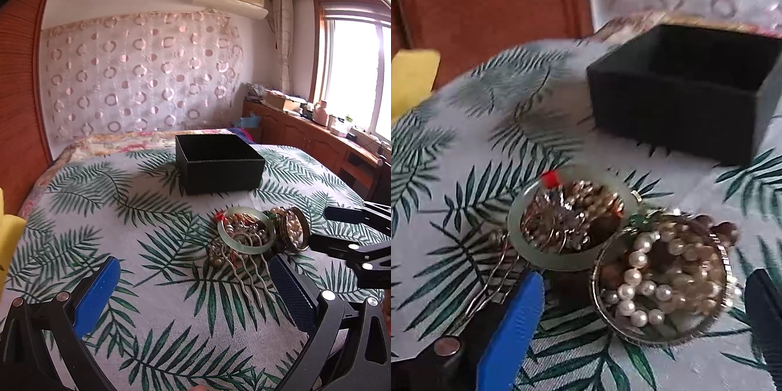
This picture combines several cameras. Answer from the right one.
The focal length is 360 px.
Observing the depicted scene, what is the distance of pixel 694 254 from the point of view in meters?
0.16

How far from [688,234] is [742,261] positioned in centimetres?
3.5

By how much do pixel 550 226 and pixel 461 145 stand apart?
176 mm

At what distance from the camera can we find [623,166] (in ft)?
0.83

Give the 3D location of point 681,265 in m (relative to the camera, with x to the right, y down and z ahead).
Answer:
(0.044, 0.033, 0.163)

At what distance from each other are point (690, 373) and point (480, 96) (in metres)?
0.37

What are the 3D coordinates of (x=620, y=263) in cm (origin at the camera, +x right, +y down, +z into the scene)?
(1.5, 3.1, 16.4)

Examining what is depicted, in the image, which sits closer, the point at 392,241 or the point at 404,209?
the point at 392,241

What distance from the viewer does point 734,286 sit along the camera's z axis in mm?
159

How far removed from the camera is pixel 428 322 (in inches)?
7.12

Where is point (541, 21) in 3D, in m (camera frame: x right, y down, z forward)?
(-0.185, -0.635, 1.214)

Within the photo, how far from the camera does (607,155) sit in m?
0.27

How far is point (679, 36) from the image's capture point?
0.31m

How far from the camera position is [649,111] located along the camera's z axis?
0.795 ft

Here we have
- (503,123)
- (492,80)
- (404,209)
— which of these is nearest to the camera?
(404,209)

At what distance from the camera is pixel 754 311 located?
0.09 metres

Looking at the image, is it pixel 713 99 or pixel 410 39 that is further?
pixel 410 39

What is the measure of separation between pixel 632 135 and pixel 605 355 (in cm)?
16.7

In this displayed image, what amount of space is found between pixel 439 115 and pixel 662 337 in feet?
1.14

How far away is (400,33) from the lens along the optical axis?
0.81 m

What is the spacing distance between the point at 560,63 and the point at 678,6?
188.6 centimetres

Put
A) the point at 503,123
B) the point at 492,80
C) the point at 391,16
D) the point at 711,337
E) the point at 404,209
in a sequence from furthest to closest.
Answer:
the point at 391,16 → the point at 492,80 → the point at 503,123 → the point at 404,209 → the point at 711,337

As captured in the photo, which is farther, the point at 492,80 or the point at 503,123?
the point at 492,80
